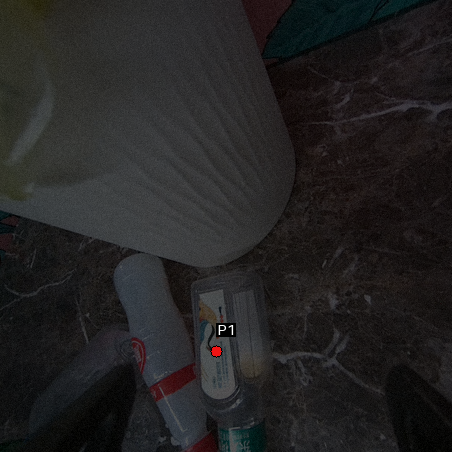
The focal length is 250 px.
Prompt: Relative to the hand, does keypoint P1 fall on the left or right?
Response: left

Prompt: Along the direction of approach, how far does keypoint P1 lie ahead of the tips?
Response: 81 millimetres

